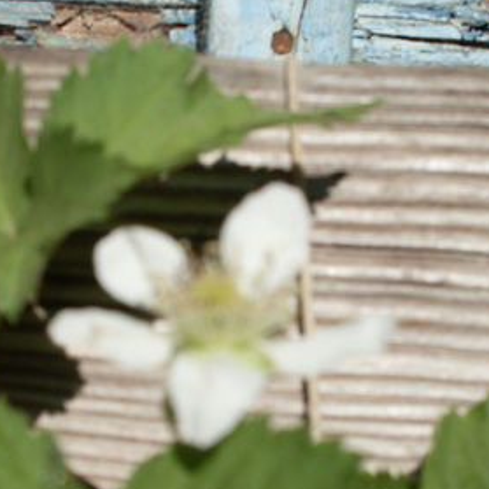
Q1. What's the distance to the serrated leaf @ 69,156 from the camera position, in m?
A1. 0.115m

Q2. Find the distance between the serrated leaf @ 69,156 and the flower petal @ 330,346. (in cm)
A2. 2.9cm

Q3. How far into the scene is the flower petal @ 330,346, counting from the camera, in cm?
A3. 10.7cm

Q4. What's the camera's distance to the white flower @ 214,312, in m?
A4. 0.112m

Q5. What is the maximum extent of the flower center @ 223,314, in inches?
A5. 0.5in

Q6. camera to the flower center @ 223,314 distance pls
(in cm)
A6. 11.2cm

